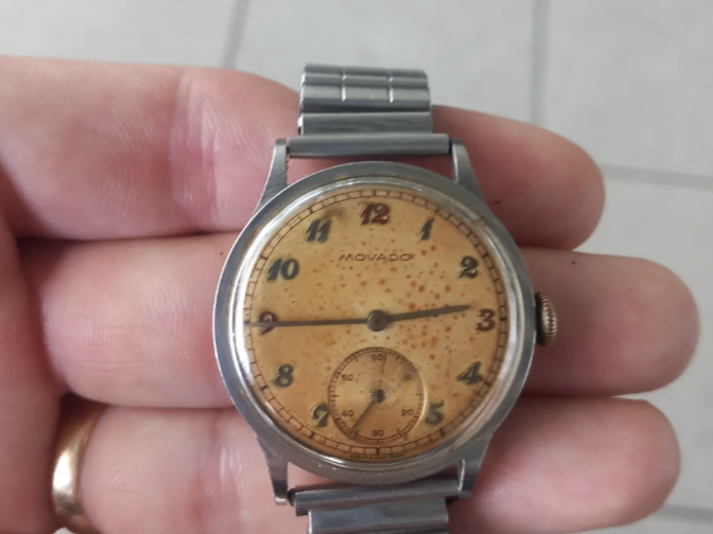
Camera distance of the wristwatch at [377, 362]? about 12.6 cm
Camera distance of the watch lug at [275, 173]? about 12.7 cm
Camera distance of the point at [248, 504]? about 13.5 cm
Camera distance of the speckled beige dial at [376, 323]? about 12.5 cm
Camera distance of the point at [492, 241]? about 12.8 cm
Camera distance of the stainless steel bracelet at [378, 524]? about 12.9 cm
